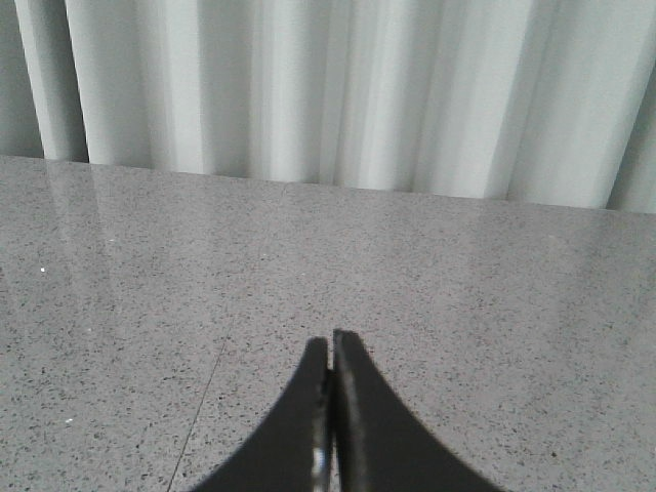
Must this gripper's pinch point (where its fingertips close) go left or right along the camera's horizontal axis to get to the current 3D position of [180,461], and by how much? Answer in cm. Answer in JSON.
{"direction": "left", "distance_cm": 9.1}

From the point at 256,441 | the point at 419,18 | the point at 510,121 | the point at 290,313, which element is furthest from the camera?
the point at 510,121

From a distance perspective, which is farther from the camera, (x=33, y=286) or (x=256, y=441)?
(x=33, y=286)

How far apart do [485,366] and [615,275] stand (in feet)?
0.786

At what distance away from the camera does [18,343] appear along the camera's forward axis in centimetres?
39.1

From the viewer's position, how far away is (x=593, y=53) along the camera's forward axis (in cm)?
62.7

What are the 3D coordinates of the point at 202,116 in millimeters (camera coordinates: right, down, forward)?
(-159, -153, 658)

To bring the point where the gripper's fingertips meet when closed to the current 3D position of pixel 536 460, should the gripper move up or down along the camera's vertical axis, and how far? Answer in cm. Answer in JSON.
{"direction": "down", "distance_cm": 11.6}

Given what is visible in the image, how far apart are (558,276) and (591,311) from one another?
0.060 metres

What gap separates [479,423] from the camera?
1.165ft

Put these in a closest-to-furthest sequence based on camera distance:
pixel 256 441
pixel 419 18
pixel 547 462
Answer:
pixel 256 441 → pixel 547 462 → pixel 419 18

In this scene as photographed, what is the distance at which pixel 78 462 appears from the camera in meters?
0.307

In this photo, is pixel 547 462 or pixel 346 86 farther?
pixel 346 86

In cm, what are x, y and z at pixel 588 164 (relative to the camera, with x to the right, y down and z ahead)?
(35.5, -9.3, 68.3)

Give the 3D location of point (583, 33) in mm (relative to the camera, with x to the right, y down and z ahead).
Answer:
(316, -245, 622)

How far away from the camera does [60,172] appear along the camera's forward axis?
674 millimetres

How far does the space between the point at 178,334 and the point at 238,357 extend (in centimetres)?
5.6

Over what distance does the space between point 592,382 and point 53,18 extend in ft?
2.358

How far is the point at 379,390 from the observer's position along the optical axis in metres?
0.088

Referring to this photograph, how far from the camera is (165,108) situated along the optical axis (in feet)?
2.252

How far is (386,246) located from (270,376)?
0.774 ft

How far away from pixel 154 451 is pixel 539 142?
611 mm

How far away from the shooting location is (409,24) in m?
0.608

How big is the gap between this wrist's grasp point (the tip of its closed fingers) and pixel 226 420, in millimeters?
253

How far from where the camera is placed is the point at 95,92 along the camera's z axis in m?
0.667

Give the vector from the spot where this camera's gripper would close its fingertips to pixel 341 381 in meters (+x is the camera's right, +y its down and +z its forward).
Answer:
(0.000, -0.005, -0.025)

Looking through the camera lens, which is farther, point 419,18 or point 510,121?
point 510,121
